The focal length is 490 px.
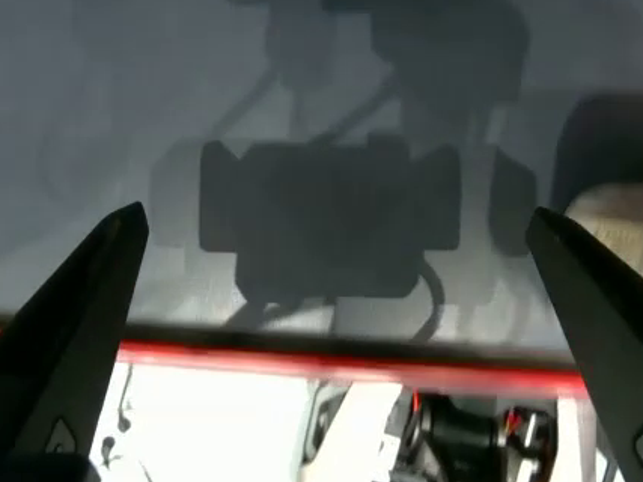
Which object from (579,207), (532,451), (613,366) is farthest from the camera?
(532,451)

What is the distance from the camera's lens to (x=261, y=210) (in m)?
0.18

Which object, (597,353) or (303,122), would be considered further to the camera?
(303,122)

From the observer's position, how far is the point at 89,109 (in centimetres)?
17.5

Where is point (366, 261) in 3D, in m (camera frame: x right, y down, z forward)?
(0.016, 0.007, 0.179)

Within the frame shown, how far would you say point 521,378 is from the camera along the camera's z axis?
0.18 m

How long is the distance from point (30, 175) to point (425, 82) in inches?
5.71

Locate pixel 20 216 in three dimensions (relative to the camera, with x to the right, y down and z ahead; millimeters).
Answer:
(-110, -9, 178)

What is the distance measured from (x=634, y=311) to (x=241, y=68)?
0.14m

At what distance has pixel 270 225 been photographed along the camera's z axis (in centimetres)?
17.8

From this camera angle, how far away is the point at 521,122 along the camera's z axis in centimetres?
17.4

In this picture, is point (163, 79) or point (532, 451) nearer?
point (163, 79)

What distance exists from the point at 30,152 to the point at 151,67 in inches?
2.13

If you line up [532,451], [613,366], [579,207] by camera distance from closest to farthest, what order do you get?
[613,366], [579,207], [532,451]

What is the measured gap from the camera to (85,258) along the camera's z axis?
10.6 centimetres

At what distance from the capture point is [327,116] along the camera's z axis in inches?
6.86

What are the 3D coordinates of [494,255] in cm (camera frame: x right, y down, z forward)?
(6.1, 0.5, 17.9)

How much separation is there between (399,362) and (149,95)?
132 millimetres

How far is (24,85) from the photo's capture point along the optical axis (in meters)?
0.17

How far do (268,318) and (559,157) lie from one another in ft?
0.38

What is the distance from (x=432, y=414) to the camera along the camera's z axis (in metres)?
0.89

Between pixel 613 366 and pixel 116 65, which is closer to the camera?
pixel 613 366

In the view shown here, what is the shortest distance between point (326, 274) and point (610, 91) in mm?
116
